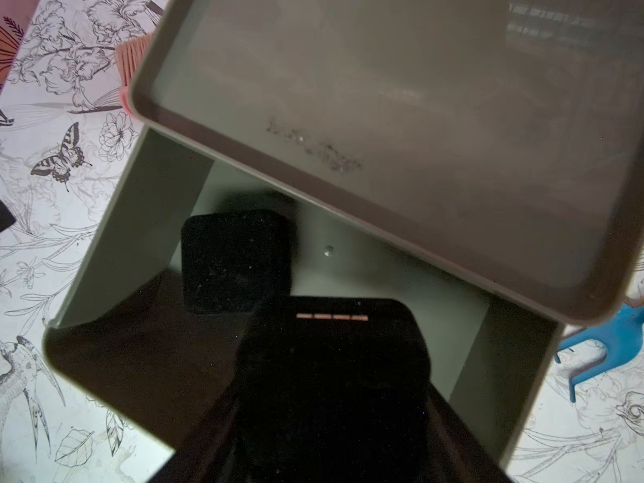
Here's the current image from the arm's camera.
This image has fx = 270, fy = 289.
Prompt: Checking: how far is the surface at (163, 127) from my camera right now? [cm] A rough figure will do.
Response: The camera is 11 cm from the surface at (163, 127).

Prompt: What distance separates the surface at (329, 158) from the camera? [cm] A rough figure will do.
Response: Depth: 11 cm.

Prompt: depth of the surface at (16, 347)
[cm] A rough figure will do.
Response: It's 37 cm away.

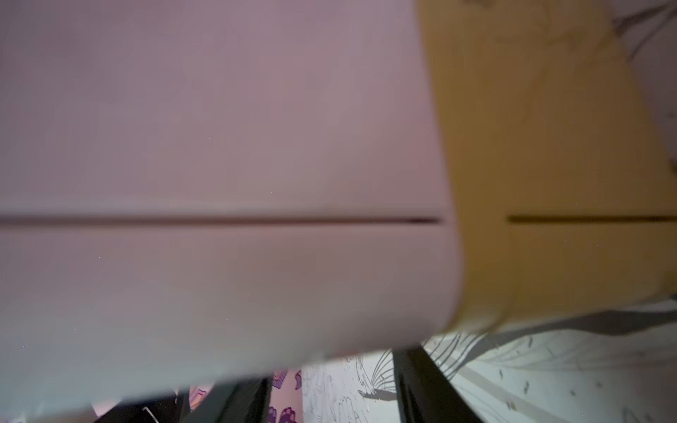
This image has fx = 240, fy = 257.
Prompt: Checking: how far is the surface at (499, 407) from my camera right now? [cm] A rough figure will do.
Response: The camera is 11 cm from the surface at (499, 407).

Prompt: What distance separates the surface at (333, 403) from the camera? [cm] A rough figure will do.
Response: Depth: 34 cm.

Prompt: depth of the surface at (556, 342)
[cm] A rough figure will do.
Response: It's 9 cm away.

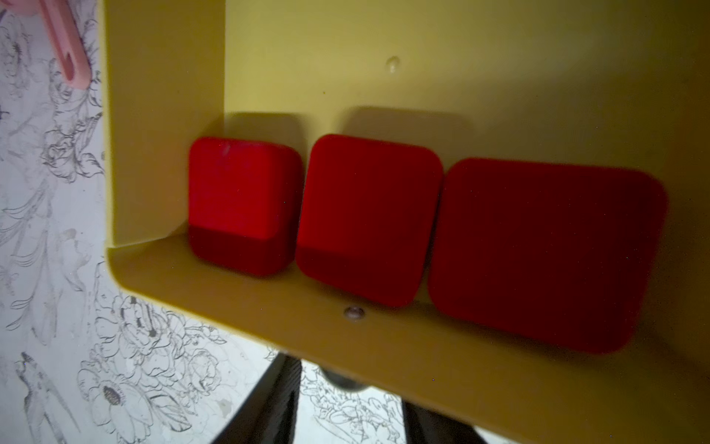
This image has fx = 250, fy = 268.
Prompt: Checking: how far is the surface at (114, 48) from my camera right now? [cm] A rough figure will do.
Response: The camera is 9 cm from the surface at (114, 48).

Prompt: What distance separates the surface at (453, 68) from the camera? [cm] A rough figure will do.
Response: Depth: 10 cm.

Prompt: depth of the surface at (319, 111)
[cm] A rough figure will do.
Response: It's 12 cm away.

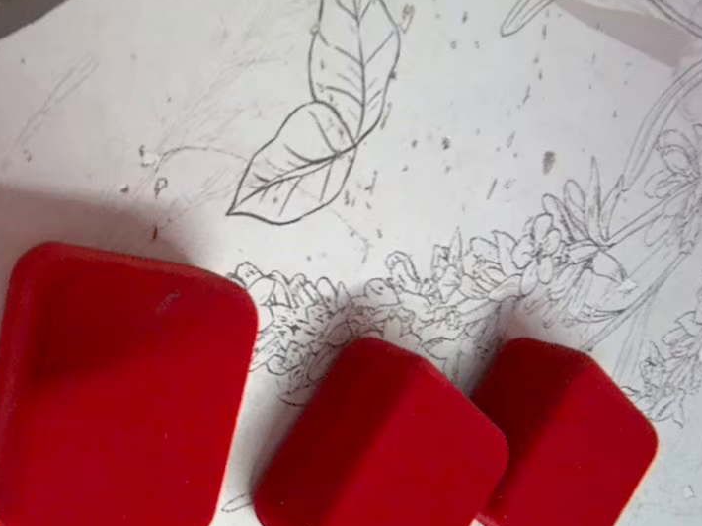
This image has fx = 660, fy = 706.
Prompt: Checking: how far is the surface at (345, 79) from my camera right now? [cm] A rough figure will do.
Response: The camera is 18 cm from the surface at (345, 79).

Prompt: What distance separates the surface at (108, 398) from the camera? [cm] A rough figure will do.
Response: Depth: 13 cm.

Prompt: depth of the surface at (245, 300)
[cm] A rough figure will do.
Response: It's 14 cm away.

